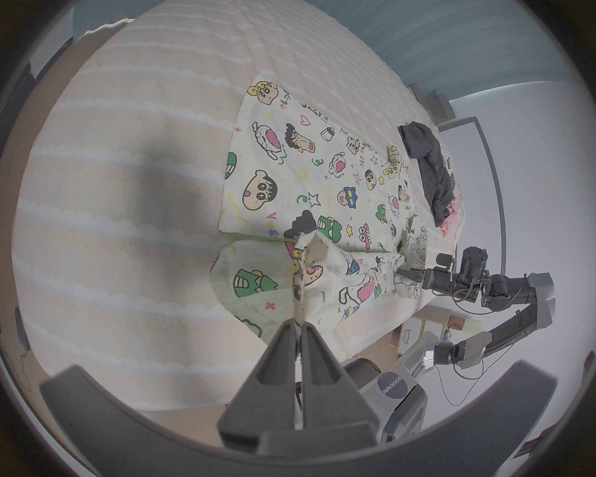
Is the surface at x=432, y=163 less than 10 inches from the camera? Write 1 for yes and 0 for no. 0
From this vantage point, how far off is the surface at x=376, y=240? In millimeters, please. 327 millimeters
